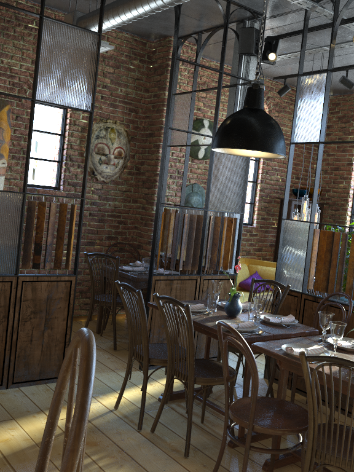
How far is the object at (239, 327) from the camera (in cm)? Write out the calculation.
Endpoints: (222, 321), (258, 325)
Physical size ~ 23.2 cm
Apparent size = sqrt((258 - 222)**2 + (325 - 321)**2) = 36 px
Focal length ~ 540 px
Depth = focal length * physical size / apparent size = 540 * 23.2 / 36 = 348.0 cm
